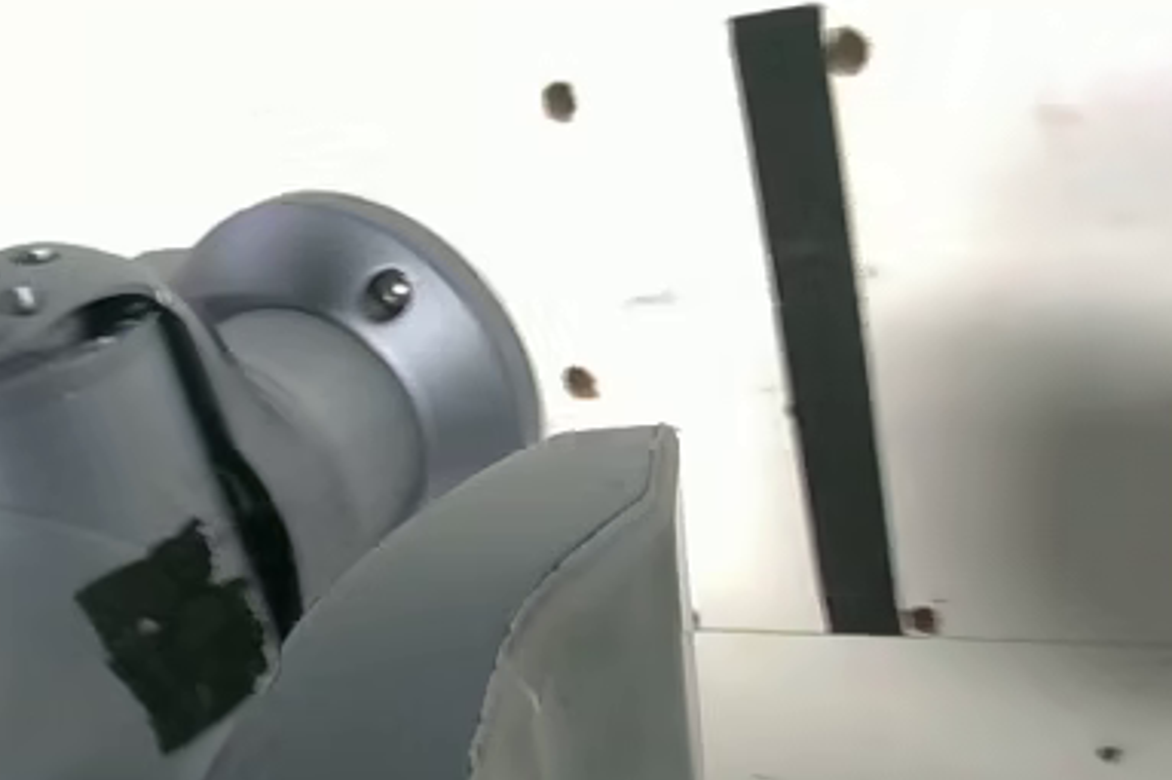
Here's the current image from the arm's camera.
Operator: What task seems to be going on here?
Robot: Unclear; no obvious task is visible
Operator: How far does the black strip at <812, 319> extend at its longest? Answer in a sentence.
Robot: I'd guess 148 mm.
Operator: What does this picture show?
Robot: A grey, rounded mechanical device with a patch of black tape is seen close up against a white surface that has several dark holes and a long black strip.
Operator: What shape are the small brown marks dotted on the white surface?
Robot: Roughly round
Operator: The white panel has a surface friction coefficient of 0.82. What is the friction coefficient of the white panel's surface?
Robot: The white panel's friction coefficient is 0.82.
